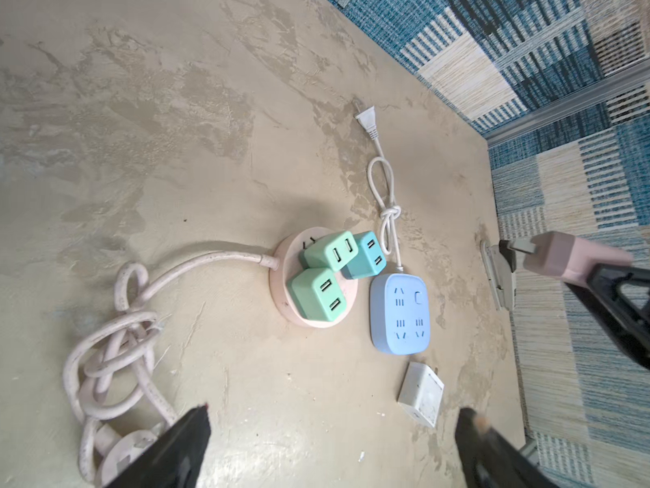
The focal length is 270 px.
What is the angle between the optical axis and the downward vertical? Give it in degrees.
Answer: About 39°
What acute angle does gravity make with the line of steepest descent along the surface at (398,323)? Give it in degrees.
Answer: About 90°
